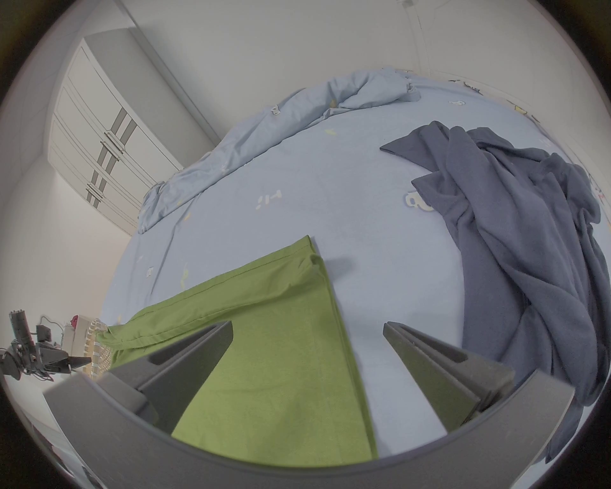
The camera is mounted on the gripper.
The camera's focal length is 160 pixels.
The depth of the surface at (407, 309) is 4.3 inches.
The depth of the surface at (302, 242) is 7.2 inches.
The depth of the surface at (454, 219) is 4.7 inches.
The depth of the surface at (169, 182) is 27.9 inches.
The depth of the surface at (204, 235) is 11.5 inches.
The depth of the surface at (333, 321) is 4.9 inches.
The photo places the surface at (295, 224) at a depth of 8.2 inches.
